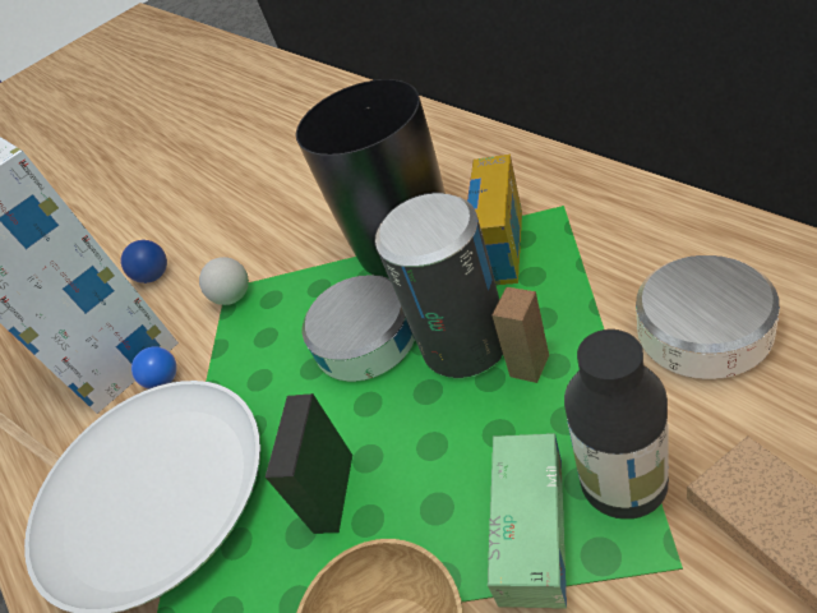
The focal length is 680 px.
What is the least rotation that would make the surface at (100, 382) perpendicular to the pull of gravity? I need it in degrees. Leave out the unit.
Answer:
90
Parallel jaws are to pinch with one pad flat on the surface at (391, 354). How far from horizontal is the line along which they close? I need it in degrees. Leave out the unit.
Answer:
0
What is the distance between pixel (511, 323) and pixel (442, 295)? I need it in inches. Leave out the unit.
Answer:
2
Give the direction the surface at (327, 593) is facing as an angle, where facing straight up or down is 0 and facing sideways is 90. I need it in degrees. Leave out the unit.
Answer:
71
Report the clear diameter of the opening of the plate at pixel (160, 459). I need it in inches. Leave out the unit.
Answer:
7
